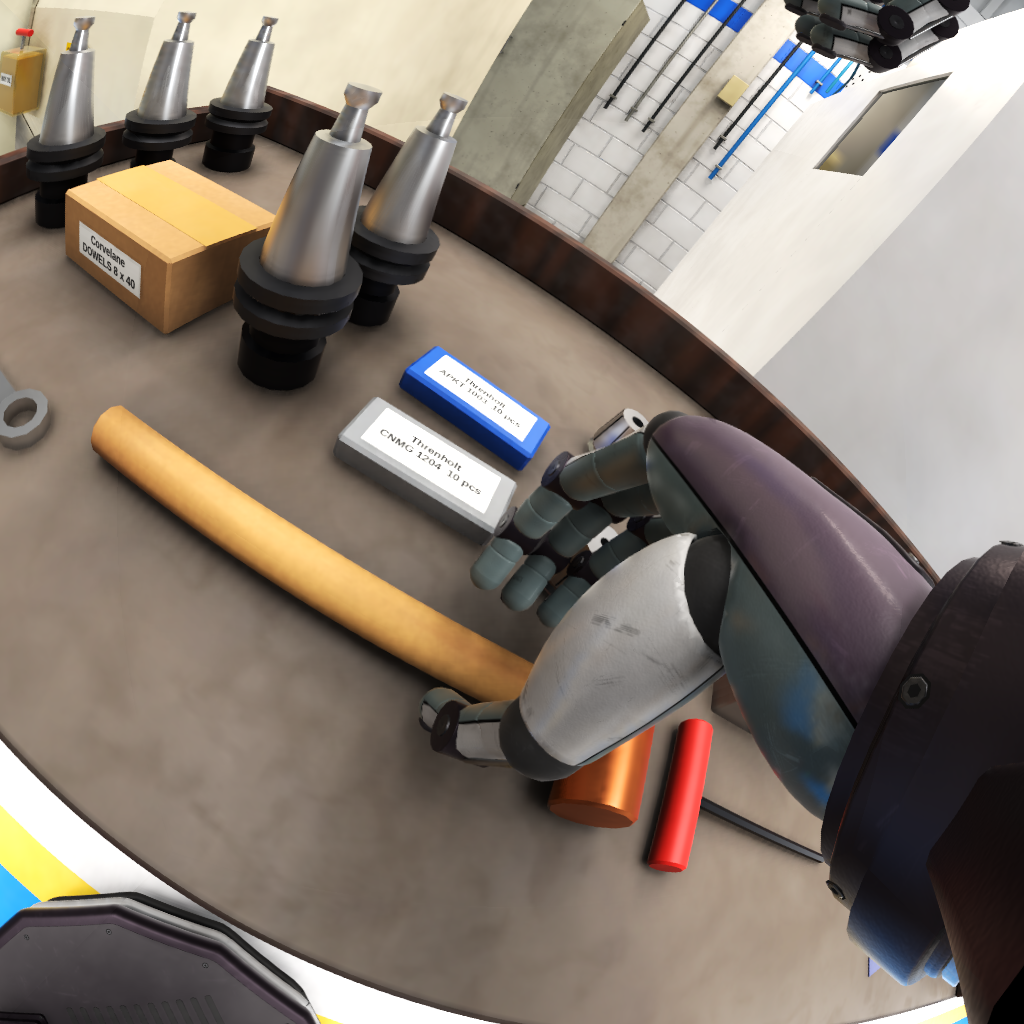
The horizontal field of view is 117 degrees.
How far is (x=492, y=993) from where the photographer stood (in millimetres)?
128

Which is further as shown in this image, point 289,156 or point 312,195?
point 289,156

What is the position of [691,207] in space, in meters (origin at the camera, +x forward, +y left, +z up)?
(2.942, -1.267, 2.149)

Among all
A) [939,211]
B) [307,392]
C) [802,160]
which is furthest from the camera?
[802,160]

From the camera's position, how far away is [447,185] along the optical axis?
0.421 meters

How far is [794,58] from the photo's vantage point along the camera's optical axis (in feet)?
6.385

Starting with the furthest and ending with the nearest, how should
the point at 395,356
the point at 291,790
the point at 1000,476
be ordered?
1. the point at 1000,476
2. the point at 395,356
3. the point at 291,790

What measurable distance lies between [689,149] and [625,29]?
939mm

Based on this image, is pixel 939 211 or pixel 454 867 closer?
pixel 454 867

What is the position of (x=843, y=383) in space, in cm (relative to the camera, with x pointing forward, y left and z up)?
(67.4, -53.8, 20.8)

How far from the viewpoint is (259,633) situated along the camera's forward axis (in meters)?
0.174

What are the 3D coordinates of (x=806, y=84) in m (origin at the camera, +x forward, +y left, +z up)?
(2.042, -1.941, 2.818)

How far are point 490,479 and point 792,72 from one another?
12.622 feet

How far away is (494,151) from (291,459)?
321.6 centimetres

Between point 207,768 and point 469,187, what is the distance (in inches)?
19.54

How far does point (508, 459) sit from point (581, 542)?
10.7cm

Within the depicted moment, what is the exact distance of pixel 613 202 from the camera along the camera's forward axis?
9.823 ft

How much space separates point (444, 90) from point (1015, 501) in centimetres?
183.3

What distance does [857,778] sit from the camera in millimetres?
43

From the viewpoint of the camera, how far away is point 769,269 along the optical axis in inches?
38.95

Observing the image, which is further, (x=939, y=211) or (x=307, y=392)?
(x=939, y=211)

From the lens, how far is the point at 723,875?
0.658ft

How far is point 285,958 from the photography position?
58.2 cm
